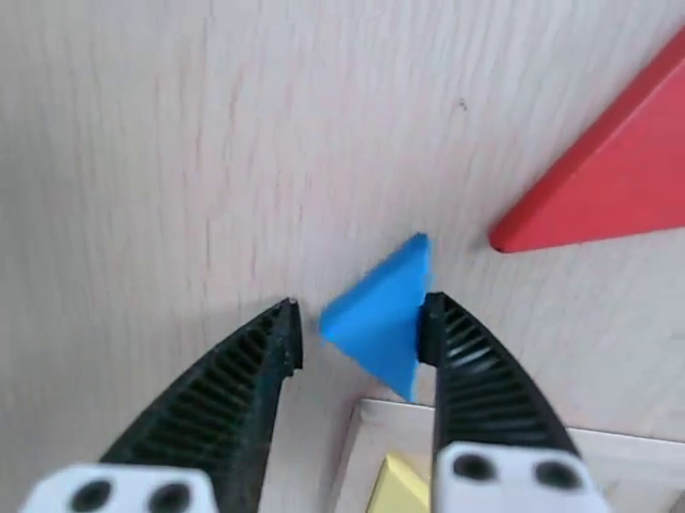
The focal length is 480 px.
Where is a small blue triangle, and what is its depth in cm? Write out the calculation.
Position in the image: (377, 312)
Edges: (328, 305), (419, 318)
Size in pixels = √((419 − 328)² + (318 − 305)²) = 92 px
True size ≈ 2.3 cm
Distance = focal length × true size / size in pixels = 480 × 2.3 / 92 = 12.0 cm
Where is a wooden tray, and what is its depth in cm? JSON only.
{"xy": [402, 424], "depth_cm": 13.6}
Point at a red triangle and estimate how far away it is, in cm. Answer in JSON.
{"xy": [599, 192], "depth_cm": 10.4}
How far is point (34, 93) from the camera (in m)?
0.099
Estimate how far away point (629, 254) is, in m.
0.117
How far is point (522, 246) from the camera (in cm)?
11.0
